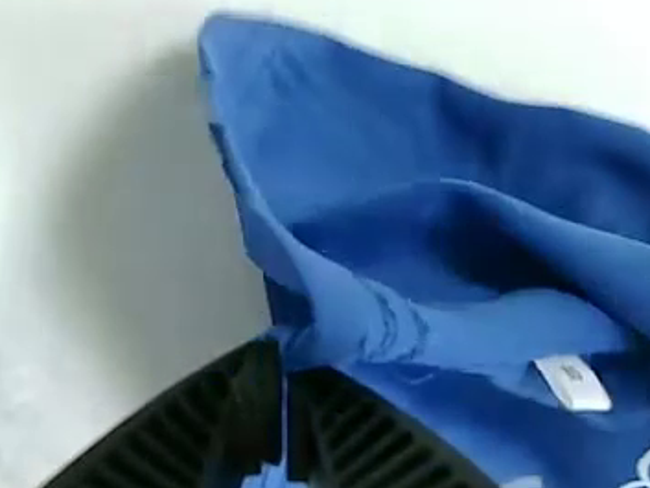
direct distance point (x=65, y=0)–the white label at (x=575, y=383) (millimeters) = 189
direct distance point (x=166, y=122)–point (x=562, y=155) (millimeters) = 122
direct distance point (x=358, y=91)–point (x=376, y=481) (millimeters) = 169
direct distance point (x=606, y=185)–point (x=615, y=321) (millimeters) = 47
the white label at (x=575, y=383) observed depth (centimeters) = 23.9
